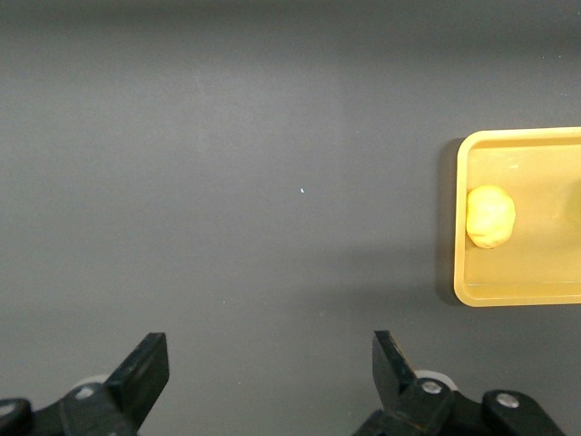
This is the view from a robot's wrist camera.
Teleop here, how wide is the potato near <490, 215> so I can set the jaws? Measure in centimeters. about 6.7 cm
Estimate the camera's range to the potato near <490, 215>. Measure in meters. about 0.500 m
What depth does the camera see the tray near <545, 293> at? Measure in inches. about 21.2 in
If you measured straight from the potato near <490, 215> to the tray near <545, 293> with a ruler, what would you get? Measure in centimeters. about 16.5 cm
